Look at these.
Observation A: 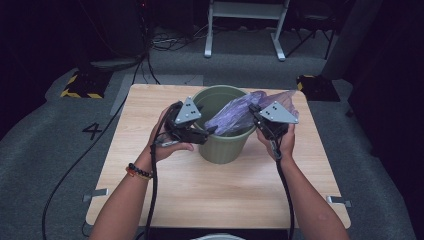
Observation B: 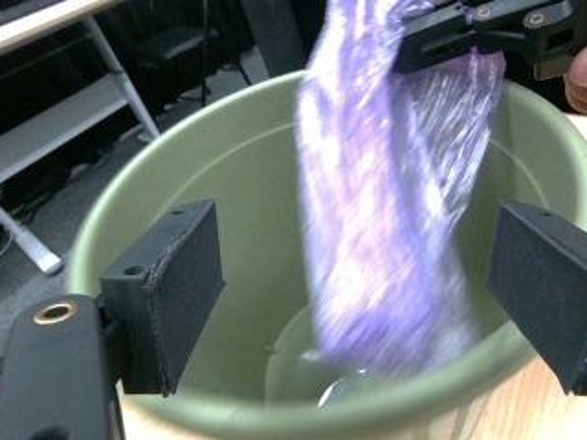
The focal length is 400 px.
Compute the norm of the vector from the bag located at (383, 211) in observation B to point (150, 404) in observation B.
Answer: 115 millimeters
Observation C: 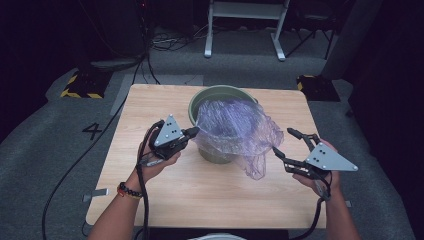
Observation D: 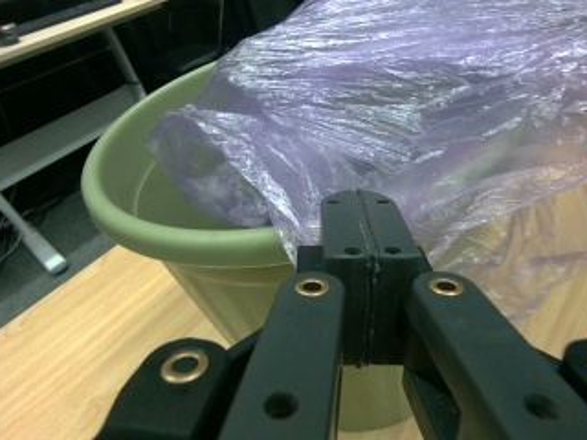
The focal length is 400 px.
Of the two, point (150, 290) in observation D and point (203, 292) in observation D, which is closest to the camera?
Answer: point (203, 292) in observation D
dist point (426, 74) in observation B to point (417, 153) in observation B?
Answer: 42 millimeters
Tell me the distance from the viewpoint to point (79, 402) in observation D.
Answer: 332 millimeters
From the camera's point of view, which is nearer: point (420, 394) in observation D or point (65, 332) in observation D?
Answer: point (420, 394) in observation D
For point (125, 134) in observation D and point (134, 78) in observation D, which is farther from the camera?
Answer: point (134, 78) in observation D
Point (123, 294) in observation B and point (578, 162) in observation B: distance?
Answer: 155 millimeters
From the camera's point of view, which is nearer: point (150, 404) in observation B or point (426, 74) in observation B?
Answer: point (150, 404) in observation B
